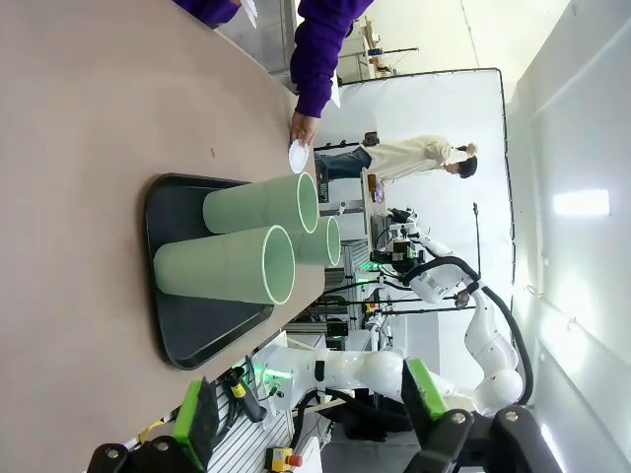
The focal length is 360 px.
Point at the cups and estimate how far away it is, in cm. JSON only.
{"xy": [245, 264], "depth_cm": 35.3}
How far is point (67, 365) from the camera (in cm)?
27.2
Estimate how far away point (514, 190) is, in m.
3.500
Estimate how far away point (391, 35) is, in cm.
351.0
